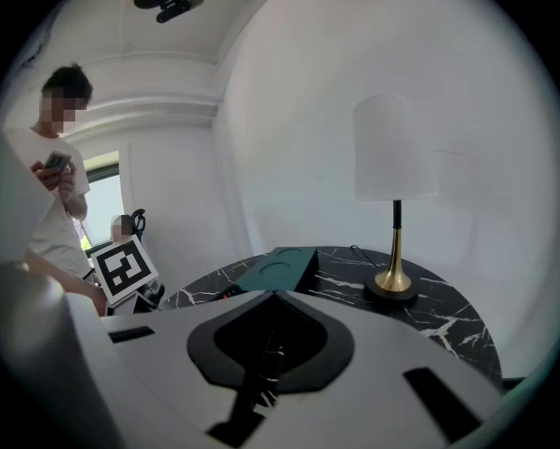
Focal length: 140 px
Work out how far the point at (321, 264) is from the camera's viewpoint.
44.3 cm.
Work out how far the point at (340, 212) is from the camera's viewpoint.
51.3 cm.
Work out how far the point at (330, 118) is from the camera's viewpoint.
42.0 cm.
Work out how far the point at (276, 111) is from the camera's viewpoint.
58.7 cm.
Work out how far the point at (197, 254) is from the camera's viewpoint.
136.3 cm.
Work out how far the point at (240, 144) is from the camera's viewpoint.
91.7 cm.
